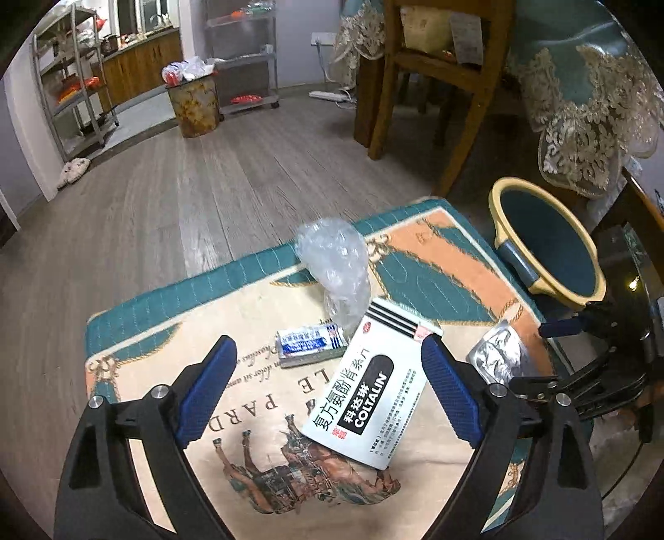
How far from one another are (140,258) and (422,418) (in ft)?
2.313

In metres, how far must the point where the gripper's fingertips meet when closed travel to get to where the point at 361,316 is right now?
0.081

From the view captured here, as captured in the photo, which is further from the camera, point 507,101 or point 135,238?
point 135,238

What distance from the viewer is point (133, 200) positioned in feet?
2.282

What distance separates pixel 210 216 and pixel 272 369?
22.48 inches

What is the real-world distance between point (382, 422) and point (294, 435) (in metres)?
0.069

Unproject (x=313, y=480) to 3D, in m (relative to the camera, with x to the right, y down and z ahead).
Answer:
(-0.012, 0.160, 0.148)

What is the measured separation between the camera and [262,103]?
1.107 m

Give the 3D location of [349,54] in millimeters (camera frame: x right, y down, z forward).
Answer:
(64, -699, 598)

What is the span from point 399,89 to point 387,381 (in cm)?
179.5

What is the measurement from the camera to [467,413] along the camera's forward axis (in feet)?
0.213

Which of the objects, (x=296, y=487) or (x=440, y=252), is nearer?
(x=296, y=487)

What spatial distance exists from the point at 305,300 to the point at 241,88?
1.402m

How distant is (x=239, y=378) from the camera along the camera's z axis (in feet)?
0.632

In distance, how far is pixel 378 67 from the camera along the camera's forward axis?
0.612m

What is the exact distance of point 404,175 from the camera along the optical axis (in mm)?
778

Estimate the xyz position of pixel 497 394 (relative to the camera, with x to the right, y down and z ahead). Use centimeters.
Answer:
(5.6, 4.0, 6.4)

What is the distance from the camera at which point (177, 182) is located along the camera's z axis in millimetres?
743

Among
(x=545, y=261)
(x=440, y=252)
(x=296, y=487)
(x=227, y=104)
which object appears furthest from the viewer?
(x=227, y=104)

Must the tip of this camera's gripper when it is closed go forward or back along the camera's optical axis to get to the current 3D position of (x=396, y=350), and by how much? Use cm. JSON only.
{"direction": "forward", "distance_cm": 6.1}

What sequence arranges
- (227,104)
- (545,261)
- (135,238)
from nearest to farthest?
(545,261) < (135,238) < (227,104)

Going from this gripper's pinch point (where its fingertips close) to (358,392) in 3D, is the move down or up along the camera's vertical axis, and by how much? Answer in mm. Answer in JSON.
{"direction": "down", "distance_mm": 53}

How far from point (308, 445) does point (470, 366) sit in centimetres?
14.6

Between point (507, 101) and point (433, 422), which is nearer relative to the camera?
point (433, 422)

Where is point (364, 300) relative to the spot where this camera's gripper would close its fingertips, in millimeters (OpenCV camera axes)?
(30, -11, 82)

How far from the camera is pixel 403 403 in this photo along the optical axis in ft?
0.554

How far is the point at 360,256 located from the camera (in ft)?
0.704
